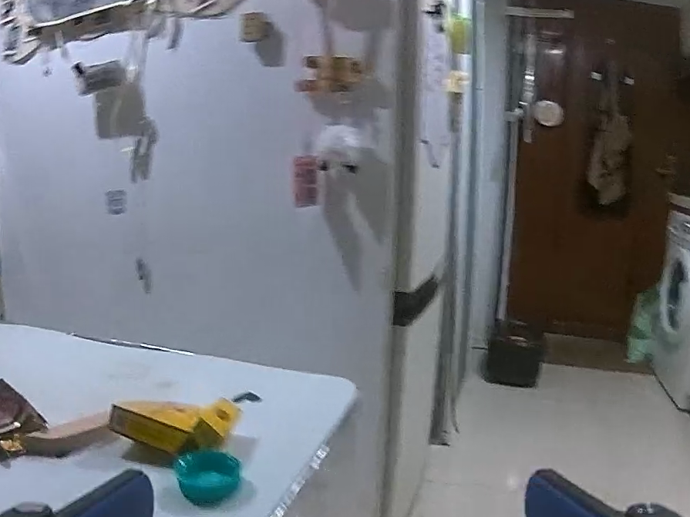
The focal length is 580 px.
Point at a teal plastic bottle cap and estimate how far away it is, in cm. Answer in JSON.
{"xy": [209, 475], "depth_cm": 41.2}
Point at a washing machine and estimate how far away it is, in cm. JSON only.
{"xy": [688, 239], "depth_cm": 221.8}
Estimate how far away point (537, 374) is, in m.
2.505
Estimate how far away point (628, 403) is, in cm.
233.8
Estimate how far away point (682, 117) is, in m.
2.581
